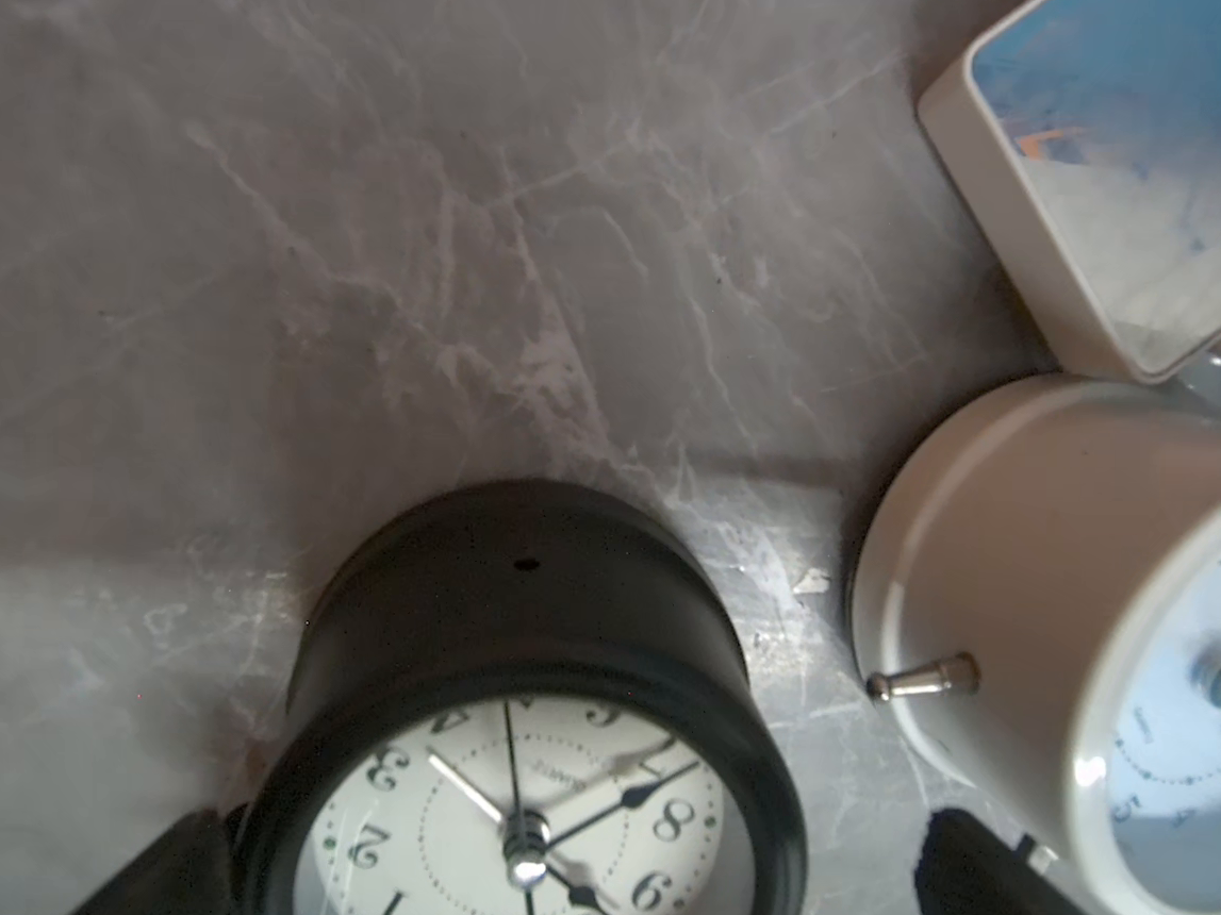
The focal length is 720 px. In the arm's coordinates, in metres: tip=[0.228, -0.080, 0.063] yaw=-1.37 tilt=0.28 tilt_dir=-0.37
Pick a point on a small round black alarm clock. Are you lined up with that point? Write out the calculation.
Small round black alarm clock: at (510, 594)
Where the gripper would land: (574, 796)
Error right in the image ≈ -0.009 m
Error up in the image ≈ 0.028 m
Image right, in the arm's axes = (cos(yaw), sin(yaw)) = (cos(-1.37), sin(-1.37)) = (0.199, -0.980)
Image up, in the arm's axes = (-sin(yaw), cos(yaw)) = (0.980, 0.199)
Move = error right × image right + error up × image up = -0.009 × (0.199, -0.980) + 0.028 × (0.980, 0.199) = (0.026, 0.014) m
Target = tip + move = (0.228, -0.080) + (0.026, 0.014) = (0.254, -0.066) m
Distance to move = √(0.026² + 0.014²) = 0.030 m
Lined up (within 0.02 m)? 0.030 ≥ 0.02, so no
